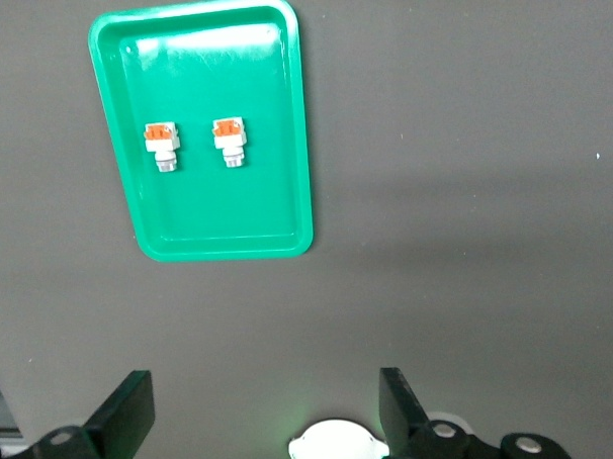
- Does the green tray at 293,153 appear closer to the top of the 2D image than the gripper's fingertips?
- Yes.
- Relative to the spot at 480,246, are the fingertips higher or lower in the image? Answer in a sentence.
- In the image, the fingertips appear lower than the spot at 480,246.
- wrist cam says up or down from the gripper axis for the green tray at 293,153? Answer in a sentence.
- Shift up, then it points at the green tray at 293,153.
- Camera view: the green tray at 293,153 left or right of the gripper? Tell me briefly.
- Right, no doubt.
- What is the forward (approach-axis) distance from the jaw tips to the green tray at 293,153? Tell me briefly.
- Still 38.5 centimetres.
